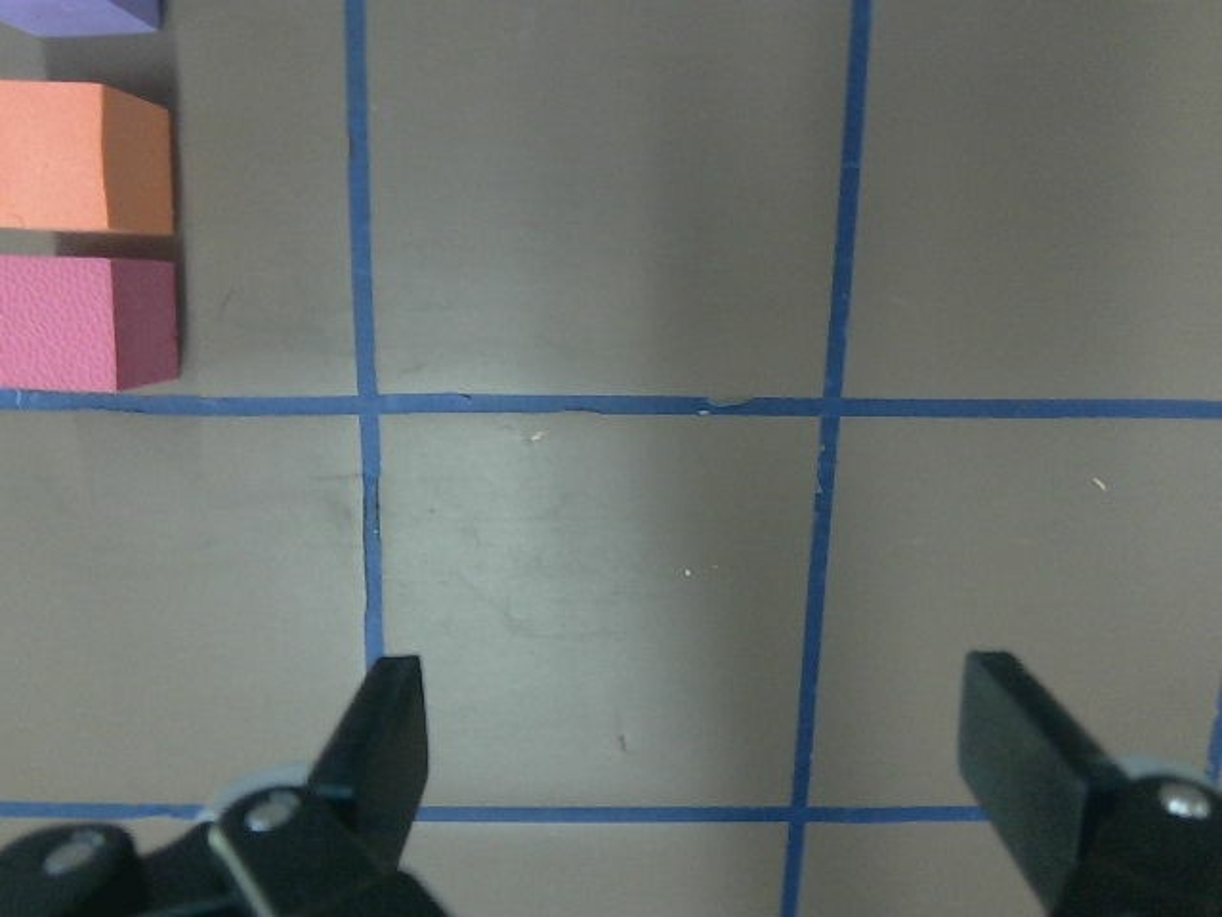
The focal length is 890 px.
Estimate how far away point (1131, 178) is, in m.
0.443
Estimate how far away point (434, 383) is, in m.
0.457
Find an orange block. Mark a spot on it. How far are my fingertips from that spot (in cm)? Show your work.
Where the fingertips would meet: pixel (691, 672), depth ≈ 15.9 cm
Orange block: pixel (83, 144), depth ≈ 37.9 cm
Ahead = object depth − fingertip depth = 37.9 − 15.9 = 22.0 cm
Right of the fingertips ≈ -24.3 cm
Down from the fingertips ≈ -17.1 cm
Straight-line distance = √(ahead² + right² + down²) = √(22.0² + (-24.3)² + (-17.1)²) = 37.0 cm
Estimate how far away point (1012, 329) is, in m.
0.458
